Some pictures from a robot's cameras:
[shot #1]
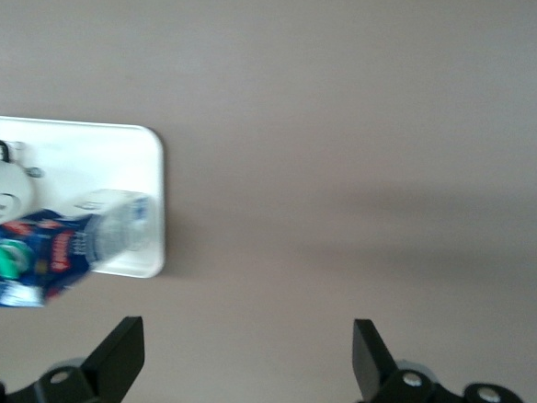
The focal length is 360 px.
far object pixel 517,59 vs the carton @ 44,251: Pixel 517,59
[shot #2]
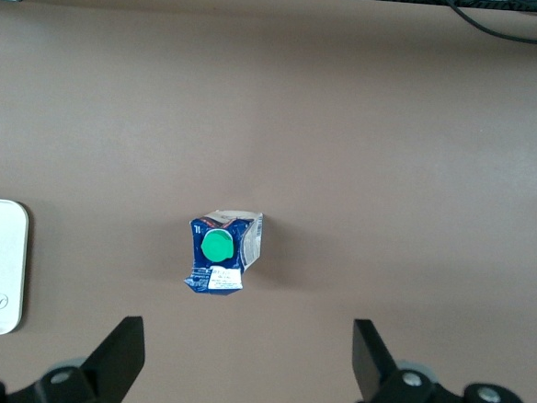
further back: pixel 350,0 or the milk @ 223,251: Pixel 350,0
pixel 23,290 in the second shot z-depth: 0.589 metres
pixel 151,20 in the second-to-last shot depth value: 0.450 metres
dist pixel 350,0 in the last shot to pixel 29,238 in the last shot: 0.643 metres
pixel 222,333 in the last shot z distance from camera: 0.575 metres
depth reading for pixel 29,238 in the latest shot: 0.589 metres
